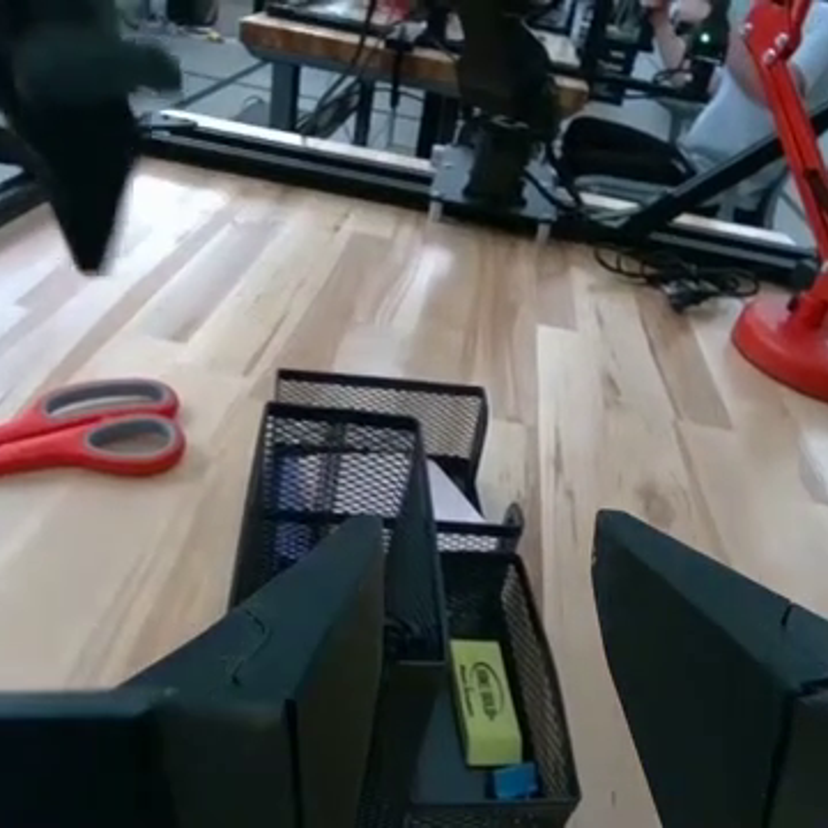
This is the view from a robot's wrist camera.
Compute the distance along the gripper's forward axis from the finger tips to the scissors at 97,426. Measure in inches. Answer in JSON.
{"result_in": 9.6}

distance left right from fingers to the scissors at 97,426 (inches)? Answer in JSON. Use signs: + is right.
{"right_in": -6.9}

